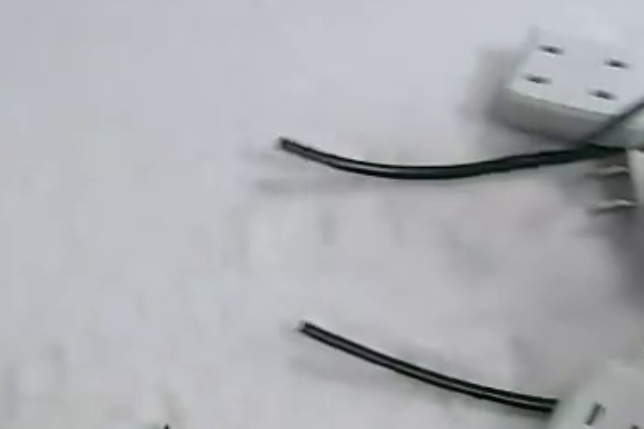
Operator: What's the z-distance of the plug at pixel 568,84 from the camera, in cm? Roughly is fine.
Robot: 27 centimeters
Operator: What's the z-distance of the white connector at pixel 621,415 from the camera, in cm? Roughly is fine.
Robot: 25 centimeters
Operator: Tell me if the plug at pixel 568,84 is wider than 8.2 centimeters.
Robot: No
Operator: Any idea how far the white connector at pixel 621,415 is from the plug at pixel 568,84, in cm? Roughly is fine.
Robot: 11 centimeters
